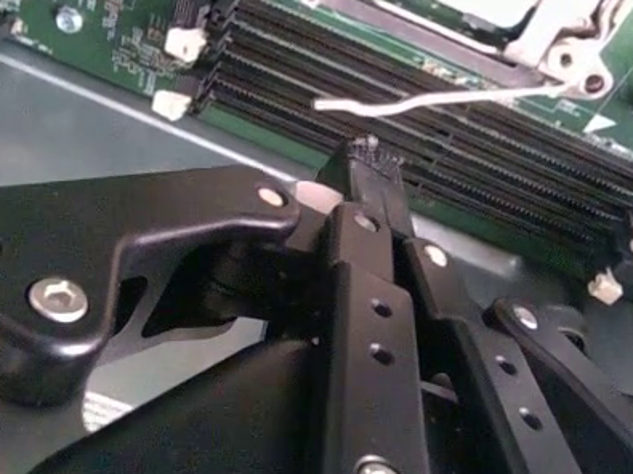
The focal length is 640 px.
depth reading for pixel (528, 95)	0.174 m
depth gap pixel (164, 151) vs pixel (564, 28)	0.035 m
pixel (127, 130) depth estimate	0.194 m
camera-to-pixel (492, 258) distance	0.213 m
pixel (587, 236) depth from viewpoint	0.199 m
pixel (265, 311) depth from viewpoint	0.114 m
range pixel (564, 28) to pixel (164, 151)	0.118 m
